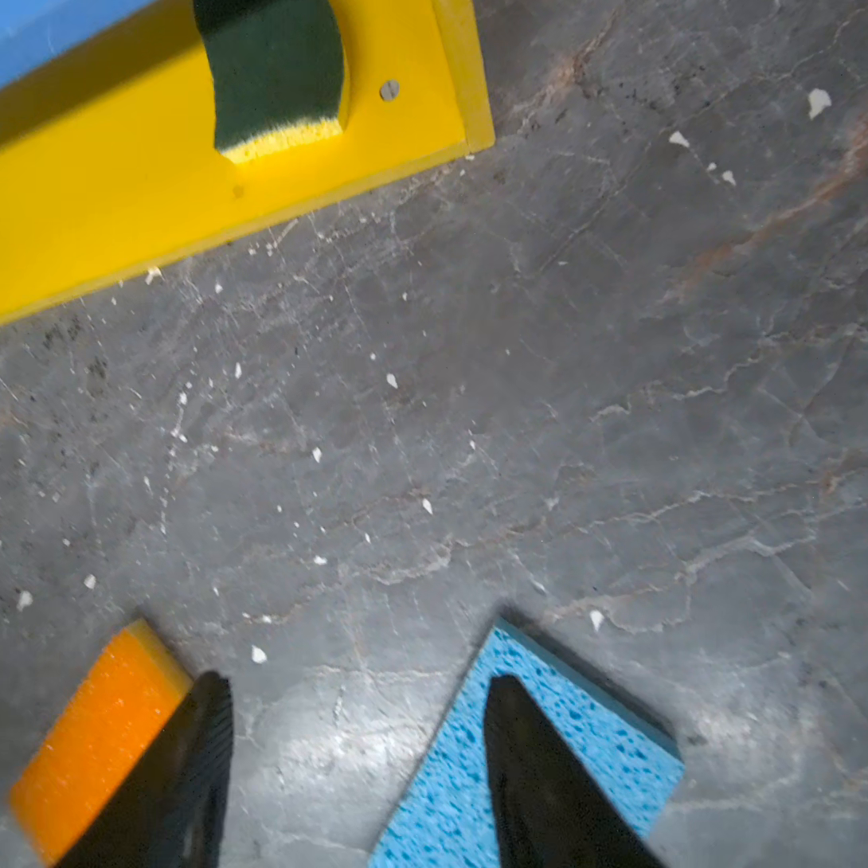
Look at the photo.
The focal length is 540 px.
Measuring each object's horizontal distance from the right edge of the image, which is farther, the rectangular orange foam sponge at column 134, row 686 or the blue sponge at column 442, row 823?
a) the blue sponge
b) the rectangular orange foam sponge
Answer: b)
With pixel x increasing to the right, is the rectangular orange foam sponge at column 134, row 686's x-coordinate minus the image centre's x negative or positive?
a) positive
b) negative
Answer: b)
